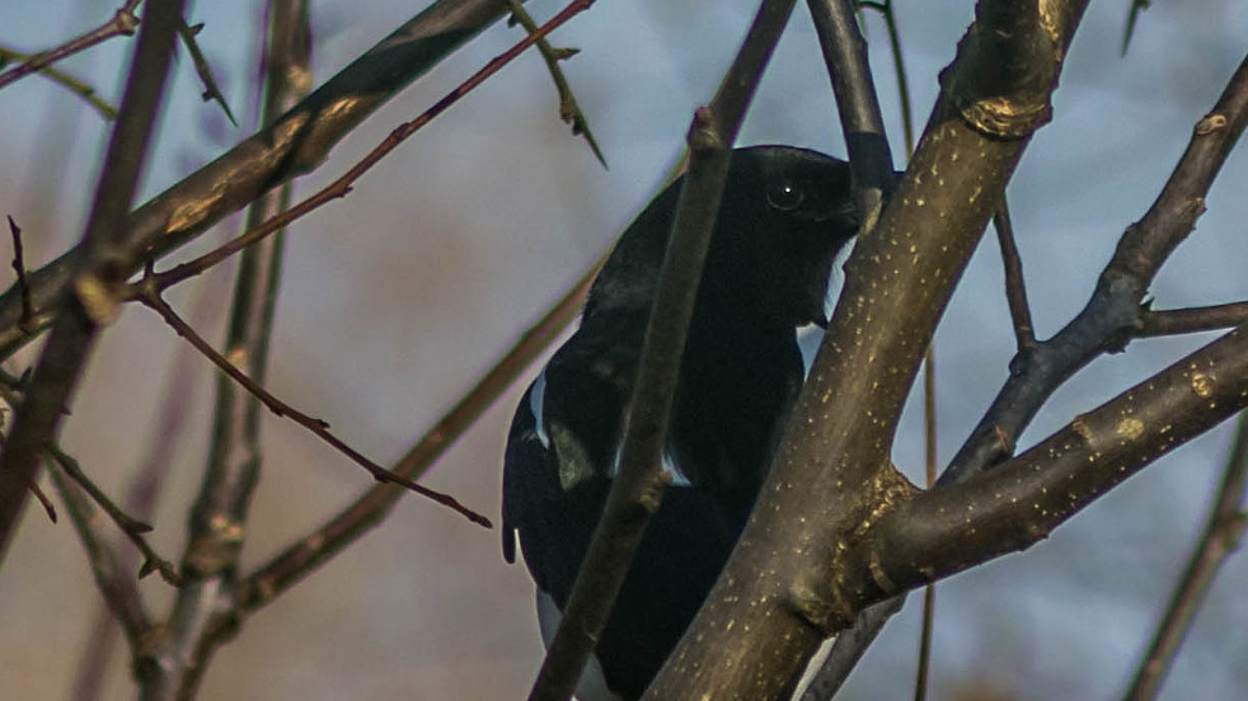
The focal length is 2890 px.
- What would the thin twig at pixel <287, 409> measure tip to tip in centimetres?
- Approximately 12.5 centimetres.
